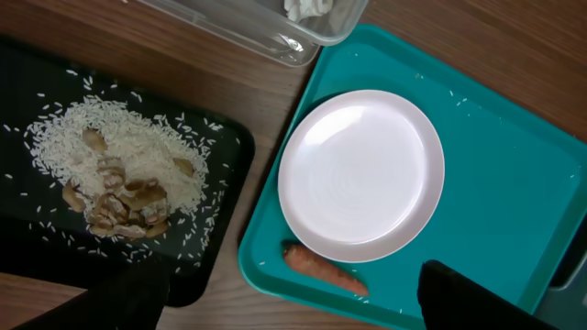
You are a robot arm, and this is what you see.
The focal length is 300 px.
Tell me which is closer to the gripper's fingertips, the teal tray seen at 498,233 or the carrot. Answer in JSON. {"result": "carrot"}
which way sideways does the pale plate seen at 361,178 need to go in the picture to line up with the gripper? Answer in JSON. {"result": "left"}
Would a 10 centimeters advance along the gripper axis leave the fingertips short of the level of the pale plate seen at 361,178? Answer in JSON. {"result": true}
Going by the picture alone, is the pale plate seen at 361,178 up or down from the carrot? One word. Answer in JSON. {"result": "up"}
